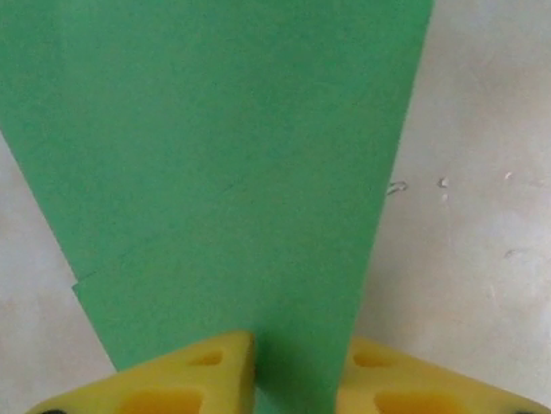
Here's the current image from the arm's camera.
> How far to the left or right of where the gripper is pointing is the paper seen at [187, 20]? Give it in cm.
Left 2.0 centimetres.
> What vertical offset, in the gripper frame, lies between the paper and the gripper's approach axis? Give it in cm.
Up 5.2 centimetres.
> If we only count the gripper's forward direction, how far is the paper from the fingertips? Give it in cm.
3.5 centimetres.
